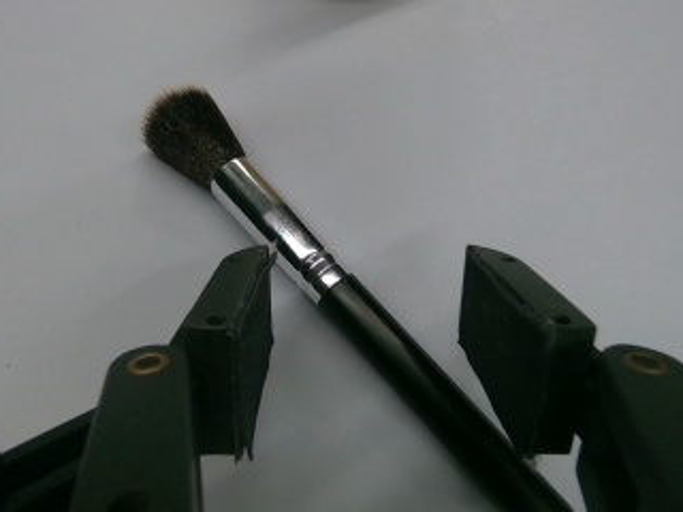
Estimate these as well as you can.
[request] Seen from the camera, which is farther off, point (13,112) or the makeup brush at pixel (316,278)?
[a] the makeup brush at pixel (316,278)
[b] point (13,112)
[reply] [b] point (13,112)
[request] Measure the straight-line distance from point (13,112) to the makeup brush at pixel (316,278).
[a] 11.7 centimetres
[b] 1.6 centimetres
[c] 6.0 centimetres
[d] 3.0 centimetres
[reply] [a] 11.7 centimetres
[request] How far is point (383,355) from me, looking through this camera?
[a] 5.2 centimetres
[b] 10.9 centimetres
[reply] [b] 10.9 centimetres
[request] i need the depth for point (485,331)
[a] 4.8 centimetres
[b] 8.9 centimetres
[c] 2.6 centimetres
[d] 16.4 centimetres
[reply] [b] 8.9 centimetres
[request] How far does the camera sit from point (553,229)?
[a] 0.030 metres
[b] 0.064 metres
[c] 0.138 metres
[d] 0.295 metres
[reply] [c] 0.138 metres
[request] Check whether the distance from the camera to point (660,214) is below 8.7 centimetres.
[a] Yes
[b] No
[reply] [b] No
